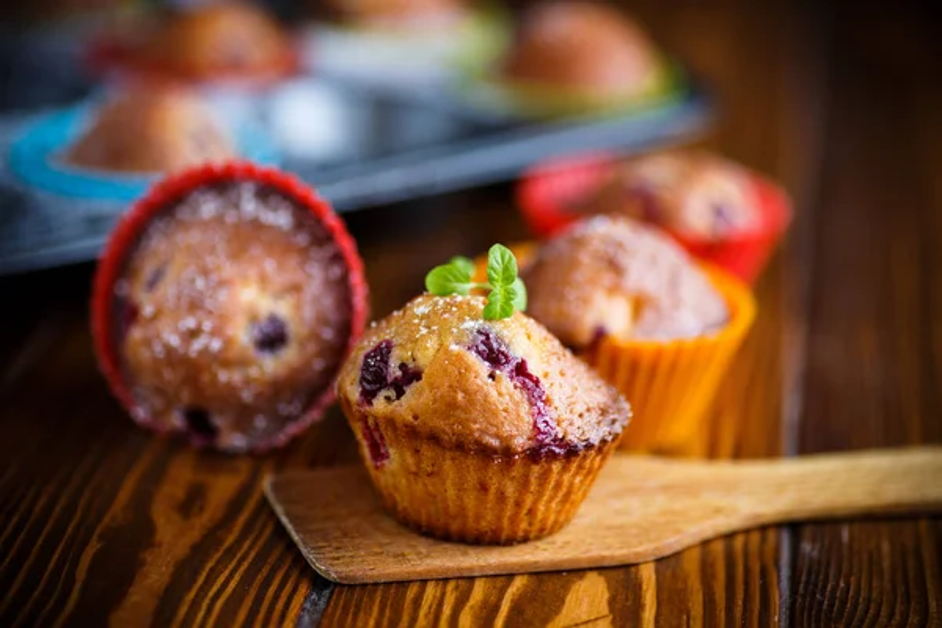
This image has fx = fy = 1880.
required jaw opening for the muffin at <476, 419> - 6.4 centimetres
the blurred muffin in background at <228, 306> width across - 7.0 centimetres
object width the orange silicone baking cup at <668, 368> - 7.1 centimetres
required jaw opening for the red silicone baking cup at <167, 200> - 7.0 centimetres
Distance (the blurred muffin in background at <228, 306>, the muffin at <476, 419>) - 8.1 centimetres
